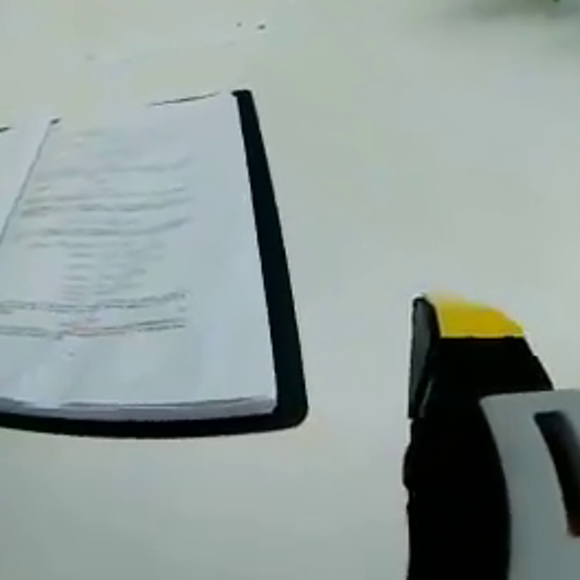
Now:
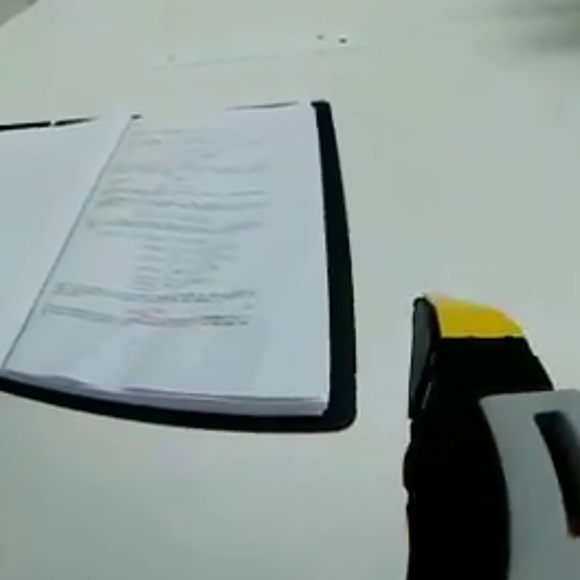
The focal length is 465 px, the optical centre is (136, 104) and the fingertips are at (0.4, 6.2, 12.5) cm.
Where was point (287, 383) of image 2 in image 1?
[230, 384]
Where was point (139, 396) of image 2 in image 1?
[81, 410]
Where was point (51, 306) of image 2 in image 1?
out of view
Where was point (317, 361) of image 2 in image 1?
[259, 358]
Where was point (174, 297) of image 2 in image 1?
[106, 305]
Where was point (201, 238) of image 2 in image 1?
[129, 241]
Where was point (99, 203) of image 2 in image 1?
[24, 214]
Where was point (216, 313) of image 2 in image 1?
[150, 318]
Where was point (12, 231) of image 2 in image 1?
out of view
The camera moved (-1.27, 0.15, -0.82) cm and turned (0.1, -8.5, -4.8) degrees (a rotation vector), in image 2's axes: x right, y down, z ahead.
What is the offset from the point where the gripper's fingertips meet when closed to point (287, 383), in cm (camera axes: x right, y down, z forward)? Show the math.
In image 1: (230, 384)
Lens distortion: too large to triangulate
Depth ≈ 19.2 cm
Right of the camera ≈ 7.5 cm
Down from the camera ≈ 13.8 cm
From the fingertips = (right, down, depth) - fingertips = (7.5, 13.8, 19.2) - (0.4, 6.2, 12.5) = (7.1, 7.6, 6.7) cm
Would the fingertips close on that exact spot? no
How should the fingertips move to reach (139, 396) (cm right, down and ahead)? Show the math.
In image 1: (81, 410)
Lens distortion: too large to triangulate
Depth ≈ 20.9 cm
Right of the camera ≈ 0.1 cm
Down from the camera ≈ 15.3 cm
From the fingertips = (right, down, depth) - fingertips = (0.1, 15.3, 20.9) - (0.4, 6.2, 12.5) = (-0.3, 9.1, 8.4) cm
Would the fingertips close on that exact spot? no
